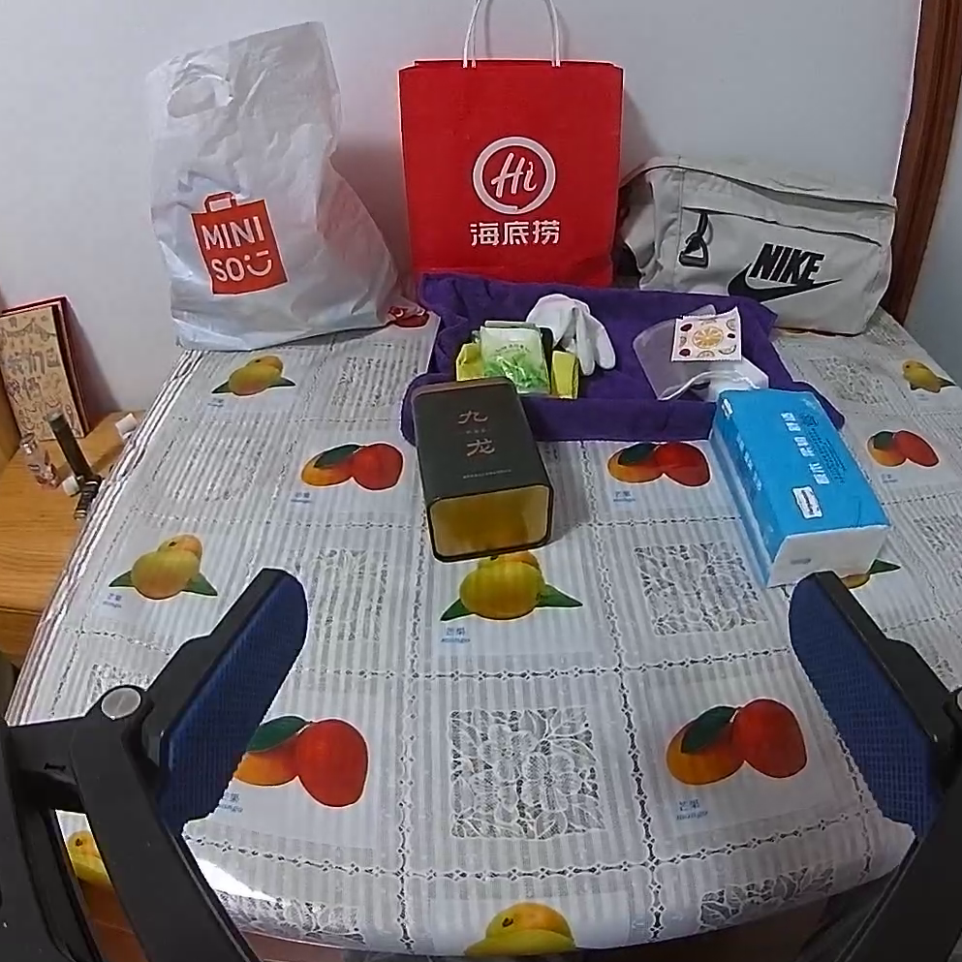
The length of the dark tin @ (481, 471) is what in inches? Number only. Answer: 5.2
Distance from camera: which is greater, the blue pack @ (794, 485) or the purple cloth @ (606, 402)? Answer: purple cloth
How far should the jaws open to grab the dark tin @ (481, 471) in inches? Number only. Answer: 3.1
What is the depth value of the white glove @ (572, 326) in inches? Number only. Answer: 21.3
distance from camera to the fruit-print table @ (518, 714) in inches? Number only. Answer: 12.0
